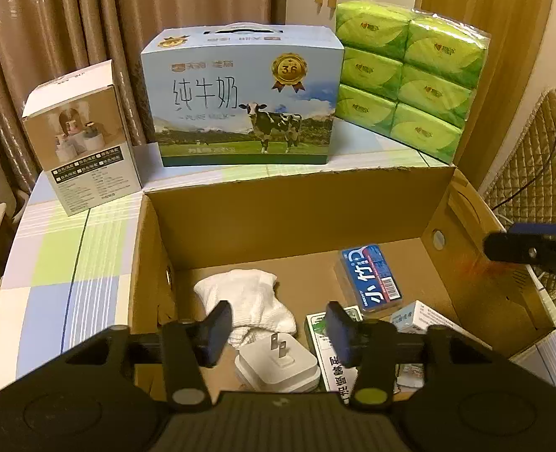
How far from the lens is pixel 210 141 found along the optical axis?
464 mm

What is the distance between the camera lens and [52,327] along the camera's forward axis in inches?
11.73

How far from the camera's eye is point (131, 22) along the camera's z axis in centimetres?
93.5

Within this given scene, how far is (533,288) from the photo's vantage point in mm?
209

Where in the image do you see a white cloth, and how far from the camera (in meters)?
(246, 296), 0.297 meters

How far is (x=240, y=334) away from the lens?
0.28m

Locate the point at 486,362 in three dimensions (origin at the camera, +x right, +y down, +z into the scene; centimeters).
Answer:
(5.8, 3.8, 6.6)

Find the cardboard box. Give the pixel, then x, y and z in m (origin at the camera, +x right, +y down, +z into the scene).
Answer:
(300, 213), at (0.024, -0.013, 0.327)

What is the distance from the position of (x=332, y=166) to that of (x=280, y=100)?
15.0cm

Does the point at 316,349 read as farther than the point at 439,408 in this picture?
Yes

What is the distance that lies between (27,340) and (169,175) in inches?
13.19

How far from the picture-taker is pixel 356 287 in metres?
0.32

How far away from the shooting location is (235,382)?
0.922ft

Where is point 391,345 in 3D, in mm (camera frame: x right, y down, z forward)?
(33, 35, 82)

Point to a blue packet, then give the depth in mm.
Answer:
[372, 278], 330 mm

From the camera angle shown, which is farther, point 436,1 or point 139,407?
point 436,1

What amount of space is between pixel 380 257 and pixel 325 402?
310 mm

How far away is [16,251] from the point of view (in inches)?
14.30

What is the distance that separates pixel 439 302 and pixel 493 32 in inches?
25.75

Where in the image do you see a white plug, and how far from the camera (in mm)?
(276, 367), 245 mm

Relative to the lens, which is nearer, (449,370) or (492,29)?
(449,370)
